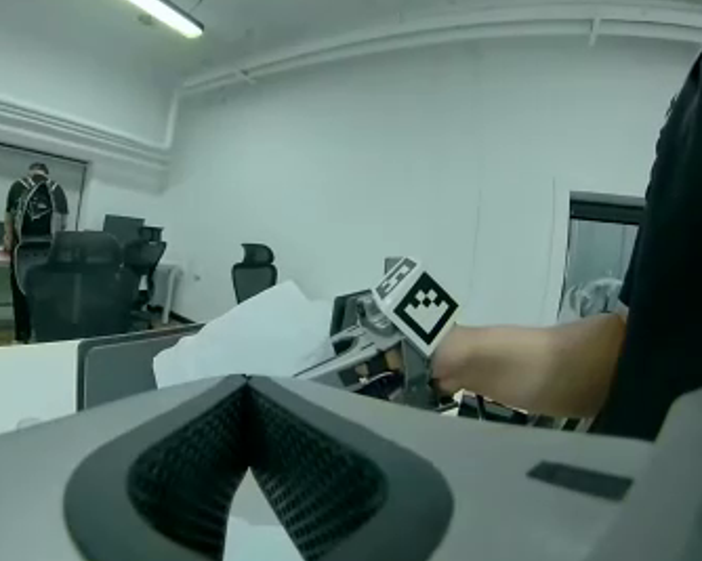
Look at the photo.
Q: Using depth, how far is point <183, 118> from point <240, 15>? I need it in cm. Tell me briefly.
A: About 158 centimeters.
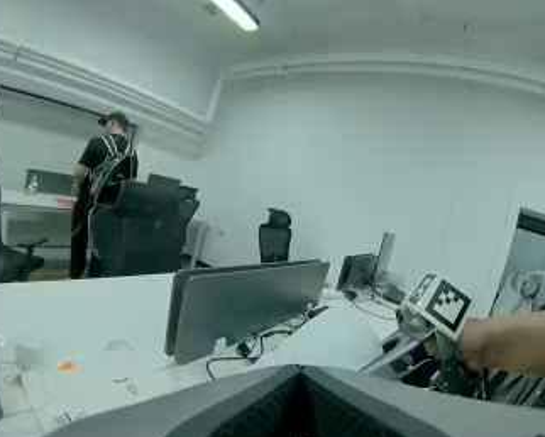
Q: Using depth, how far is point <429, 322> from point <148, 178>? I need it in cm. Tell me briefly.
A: About 352 centimeters.
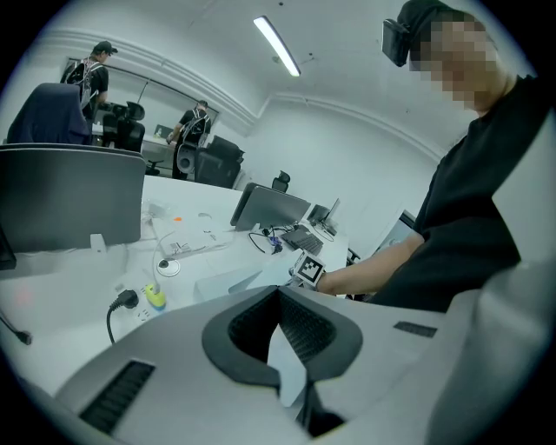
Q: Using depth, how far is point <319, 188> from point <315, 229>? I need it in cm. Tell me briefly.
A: About 132 centimeters.
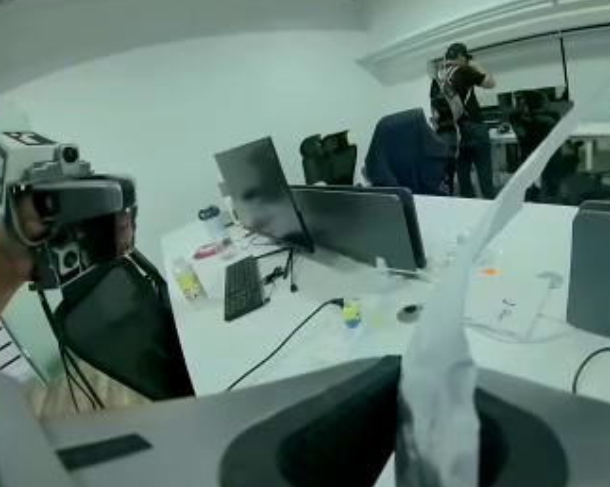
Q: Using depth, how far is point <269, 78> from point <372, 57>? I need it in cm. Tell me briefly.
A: About 152 centimeters.
